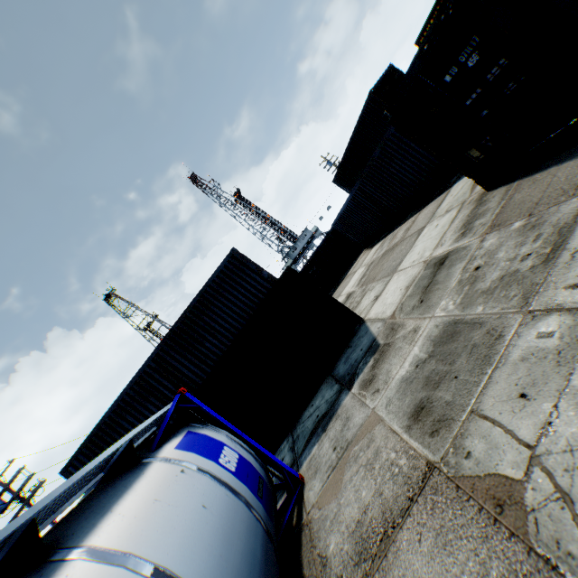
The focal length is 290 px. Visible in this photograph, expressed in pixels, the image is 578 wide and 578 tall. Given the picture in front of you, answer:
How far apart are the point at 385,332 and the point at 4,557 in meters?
6.50

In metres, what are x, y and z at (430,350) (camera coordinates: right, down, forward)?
(2.24, 0.98, 4.58)

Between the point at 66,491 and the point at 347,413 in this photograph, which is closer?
the point at 66,491

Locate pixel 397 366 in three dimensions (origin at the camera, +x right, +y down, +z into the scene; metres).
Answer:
(1.97, 1.39, 5.22)

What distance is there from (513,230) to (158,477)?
6215mm

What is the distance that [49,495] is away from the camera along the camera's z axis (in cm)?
244

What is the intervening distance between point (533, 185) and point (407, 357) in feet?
12.1

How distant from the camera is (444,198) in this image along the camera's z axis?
9.89m

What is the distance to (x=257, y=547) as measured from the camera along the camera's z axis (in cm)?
338

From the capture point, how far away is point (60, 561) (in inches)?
87.8

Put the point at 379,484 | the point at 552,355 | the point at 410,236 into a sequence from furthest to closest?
the point at 410,236 > the point at 379,484 > the point at 552,355

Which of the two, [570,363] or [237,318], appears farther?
[237,318]

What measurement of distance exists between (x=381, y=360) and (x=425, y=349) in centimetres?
140

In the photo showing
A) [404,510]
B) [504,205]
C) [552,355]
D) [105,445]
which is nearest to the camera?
[552,355]

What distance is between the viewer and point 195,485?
3.57 m

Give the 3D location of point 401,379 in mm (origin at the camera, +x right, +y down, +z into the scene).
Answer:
(1869, 1509, 4805)

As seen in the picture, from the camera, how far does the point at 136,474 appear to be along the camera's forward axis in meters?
3.53

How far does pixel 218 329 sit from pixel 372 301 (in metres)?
7.28

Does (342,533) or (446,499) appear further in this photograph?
(342,533)

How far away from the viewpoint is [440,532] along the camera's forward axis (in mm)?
2557

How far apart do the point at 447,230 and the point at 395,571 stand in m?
7.08

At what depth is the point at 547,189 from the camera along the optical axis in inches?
178

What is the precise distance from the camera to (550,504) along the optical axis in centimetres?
199
